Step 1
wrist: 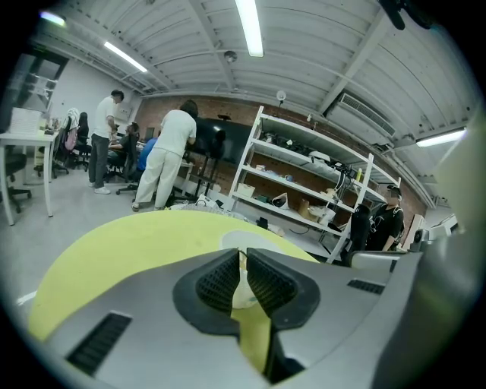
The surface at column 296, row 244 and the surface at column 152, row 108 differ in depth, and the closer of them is the surface at column 296, row 244.
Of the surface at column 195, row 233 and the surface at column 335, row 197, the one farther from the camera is the surface at column 335, row 197.
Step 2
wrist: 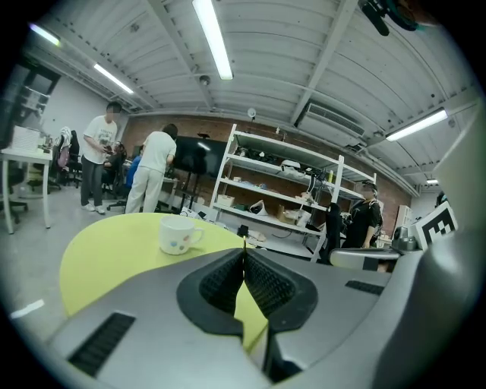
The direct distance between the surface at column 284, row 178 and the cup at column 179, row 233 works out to 2.6 m.
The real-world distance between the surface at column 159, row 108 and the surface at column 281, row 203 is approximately 5.1 m.
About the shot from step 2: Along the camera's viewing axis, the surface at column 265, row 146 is 2.3 m out.
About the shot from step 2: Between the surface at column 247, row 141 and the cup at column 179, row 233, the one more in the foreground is the cup at column 179, row 233.
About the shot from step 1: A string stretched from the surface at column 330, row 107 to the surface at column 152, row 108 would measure 5.5 m.
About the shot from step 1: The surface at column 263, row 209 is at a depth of 2.5 m.
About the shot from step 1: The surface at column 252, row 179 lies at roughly 2.5 m from the camera.
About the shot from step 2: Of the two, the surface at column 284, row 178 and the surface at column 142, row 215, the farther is the surface at column 284, row 178.
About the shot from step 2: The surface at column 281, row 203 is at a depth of 2.6 m.
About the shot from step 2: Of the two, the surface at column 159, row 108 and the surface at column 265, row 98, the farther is the surface at column 159, row 108.
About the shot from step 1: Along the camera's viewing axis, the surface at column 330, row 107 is 1.8 m out.
